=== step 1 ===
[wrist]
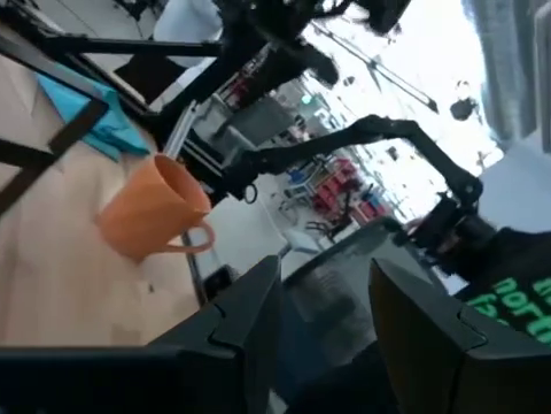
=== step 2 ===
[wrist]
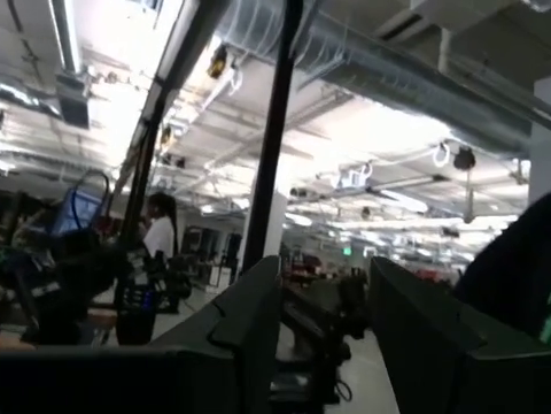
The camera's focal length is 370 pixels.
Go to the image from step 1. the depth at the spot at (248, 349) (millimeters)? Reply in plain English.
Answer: The camera sees the spot at (248, 349) at a depth of 63 mm.
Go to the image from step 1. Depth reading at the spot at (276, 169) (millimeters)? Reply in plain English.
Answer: Relative to the camera, the spot at (276, 169) sits at a depth of 958 mm.
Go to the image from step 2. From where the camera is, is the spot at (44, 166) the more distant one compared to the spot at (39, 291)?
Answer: Yes
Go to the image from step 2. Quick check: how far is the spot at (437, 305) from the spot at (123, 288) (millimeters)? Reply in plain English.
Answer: The 3D distance between the spot at (437, 305) and the spot at (123, 288) comes to 621 mm.
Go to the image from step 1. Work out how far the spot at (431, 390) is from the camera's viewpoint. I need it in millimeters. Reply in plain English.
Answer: The camera sees the spot at (431, 390) at a depth of 67 mm.
